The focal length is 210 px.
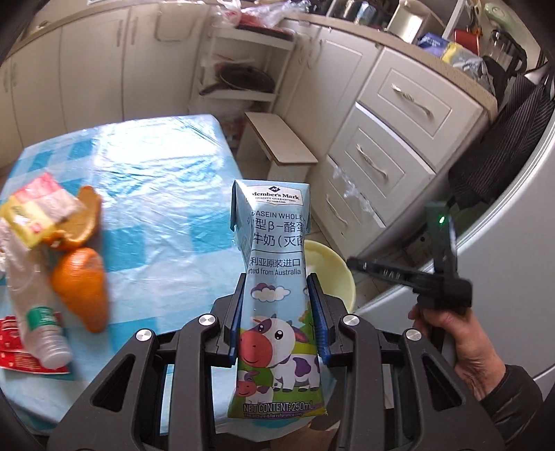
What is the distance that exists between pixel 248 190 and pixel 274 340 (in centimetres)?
7.6

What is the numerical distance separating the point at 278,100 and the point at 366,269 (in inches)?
37.32

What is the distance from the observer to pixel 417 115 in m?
0.40

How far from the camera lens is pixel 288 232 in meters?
0.10

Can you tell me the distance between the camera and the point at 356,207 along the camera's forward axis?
65.0cm

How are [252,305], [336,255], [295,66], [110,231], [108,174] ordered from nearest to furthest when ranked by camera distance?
[252,305]
[110,231]
[108,174]
[336,255]
[295,66]

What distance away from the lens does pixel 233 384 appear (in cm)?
14.8

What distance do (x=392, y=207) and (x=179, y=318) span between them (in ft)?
1.88

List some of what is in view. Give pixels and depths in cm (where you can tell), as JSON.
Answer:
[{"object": "blue milk carton", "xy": [273, 239], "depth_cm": 10.0}, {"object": "red wrapper", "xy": [10, 343]}, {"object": "yellow bin", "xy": [342, 277], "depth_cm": 49.3}, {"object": "plastic bottle", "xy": [37, 312]}, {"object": "yellow packet", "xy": [31, 211]}]

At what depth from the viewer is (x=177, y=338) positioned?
71 millimetres

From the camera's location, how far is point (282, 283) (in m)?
0.09

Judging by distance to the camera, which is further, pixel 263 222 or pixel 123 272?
pixel 123 272

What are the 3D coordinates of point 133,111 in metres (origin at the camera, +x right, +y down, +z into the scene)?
(-0.732, -0.587, 0.799)

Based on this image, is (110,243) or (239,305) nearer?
(239,305)

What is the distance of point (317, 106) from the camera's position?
0.71m

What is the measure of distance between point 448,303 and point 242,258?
0.23m

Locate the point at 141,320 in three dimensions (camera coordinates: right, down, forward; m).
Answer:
(-0.129, 0.090, 0.159)

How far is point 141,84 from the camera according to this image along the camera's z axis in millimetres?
706
